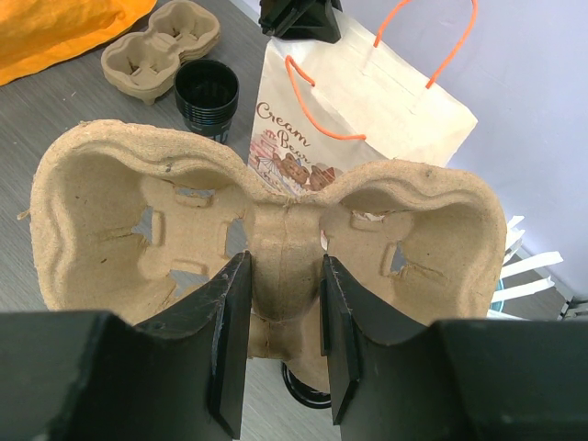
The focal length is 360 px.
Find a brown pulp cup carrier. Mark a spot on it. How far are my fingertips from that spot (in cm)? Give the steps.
Where the fingertips would meet: pixel (288, 263), depth: about 14.9 cm
Brown pulp cup carrier: pixel (110, 202), depth: about 17.1 cm
Forward = object depth - fingertip depth = 17.1 - 14.9 = 2.2 cm
Right of the fingertips: about -8.5 cm
Down from the fingertips: about -2.6 cm
Straight-line distance = sqrt(forward^2 + right^2 + down^2) = sqrt(2.2^2 + (-8.5)^2 + (-2.6)^2) = 9.2 cm
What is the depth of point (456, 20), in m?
0.510
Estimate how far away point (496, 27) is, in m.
0.480
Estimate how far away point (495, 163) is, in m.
0.616
